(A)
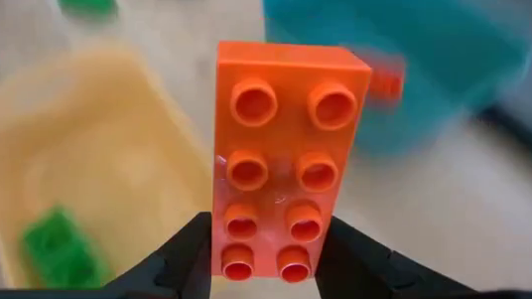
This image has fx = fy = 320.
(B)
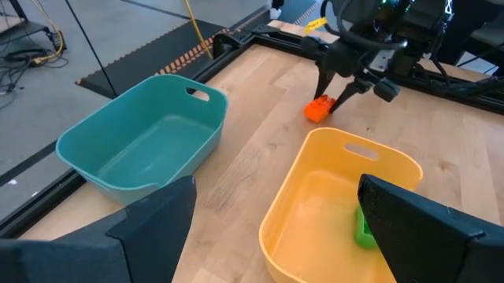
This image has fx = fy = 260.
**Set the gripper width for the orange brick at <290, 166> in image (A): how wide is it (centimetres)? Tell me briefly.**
3.0 cm, roughly.

